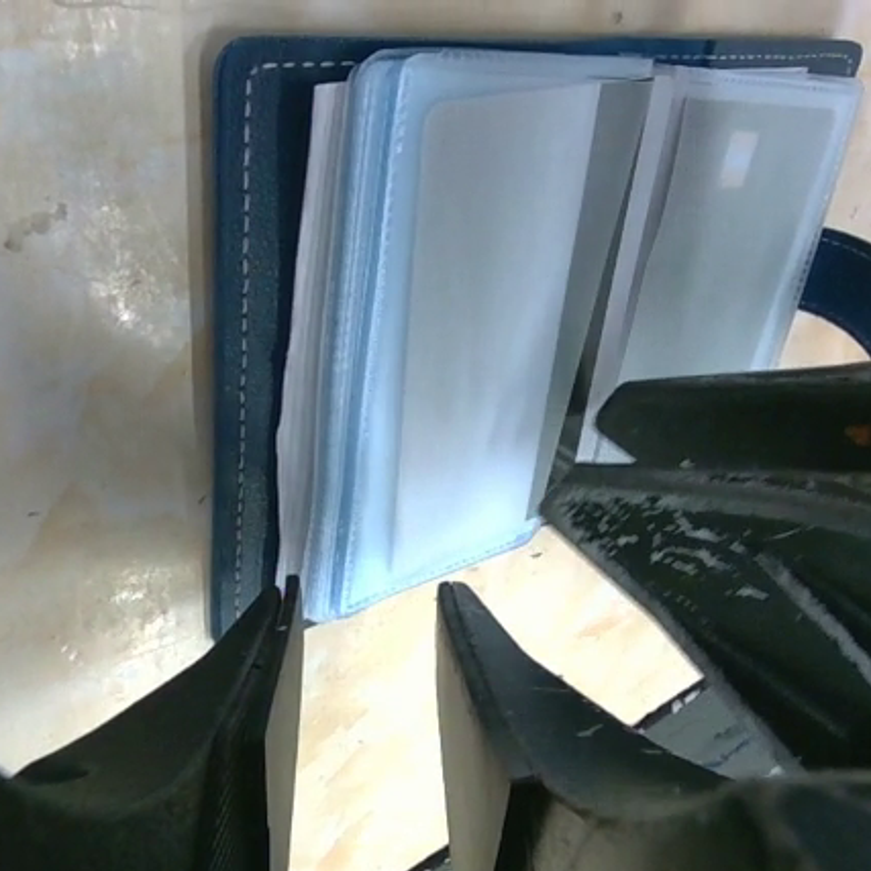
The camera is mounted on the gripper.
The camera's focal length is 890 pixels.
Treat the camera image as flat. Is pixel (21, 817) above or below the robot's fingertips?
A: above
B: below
B
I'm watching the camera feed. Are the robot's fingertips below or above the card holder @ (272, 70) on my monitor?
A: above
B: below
B
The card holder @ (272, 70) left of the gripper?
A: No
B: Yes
B
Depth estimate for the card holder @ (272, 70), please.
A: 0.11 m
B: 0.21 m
A
